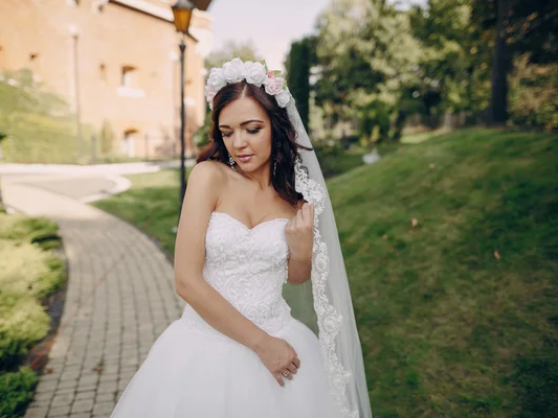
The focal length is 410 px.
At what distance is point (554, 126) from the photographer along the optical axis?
8488mm

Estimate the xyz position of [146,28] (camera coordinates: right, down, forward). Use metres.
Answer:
(-7.68, -10.42, 23.35)

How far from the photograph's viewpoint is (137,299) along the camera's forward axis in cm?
621

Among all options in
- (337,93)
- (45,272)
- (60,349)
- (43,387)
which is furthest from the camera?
(337,93)

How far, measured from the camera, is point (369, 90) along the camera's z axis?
106ft

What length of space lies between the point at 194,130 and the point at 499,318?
25.9 m

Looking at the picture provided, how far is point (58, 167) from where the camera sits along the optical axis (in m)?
18.9

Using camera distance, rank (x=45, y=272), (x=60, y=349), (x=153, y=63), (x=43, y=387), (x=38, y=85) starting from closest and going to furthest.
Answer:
(x=43, y=387)
(x=60, y=349)
(x=45, y=272)
(x=38, y=85)
(x=153, y=63)

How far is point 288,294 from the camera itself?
294 centimetres

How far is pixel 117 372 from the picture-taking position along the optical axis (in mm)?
4253

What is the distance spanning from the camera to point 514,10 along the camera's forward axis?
808 centimetres

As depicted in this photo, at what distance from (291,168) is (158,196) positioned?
11.8 meters

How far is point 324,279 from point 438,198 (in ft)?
15.5

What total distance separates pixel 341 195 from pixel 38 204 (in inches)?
365

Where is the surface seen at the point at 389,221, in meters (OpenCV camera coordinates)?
(1.76, 0.19, 6.46)

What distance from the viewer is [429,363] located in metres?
3.79

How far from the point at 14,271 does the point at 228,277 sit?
161 inches

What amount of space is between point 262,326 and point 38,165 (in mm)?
20121

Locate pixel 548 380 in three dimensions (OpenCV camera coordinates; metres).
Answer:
(2.06, 1.32, 3.15)

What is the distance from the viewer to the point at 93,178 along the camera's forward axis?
17419 mm

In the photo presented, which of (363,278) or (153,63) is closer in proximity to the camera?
(363,278)

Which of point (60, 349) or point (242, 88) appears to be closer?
point (242, 88)

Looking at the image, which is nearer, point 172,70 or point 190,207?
point 190,207
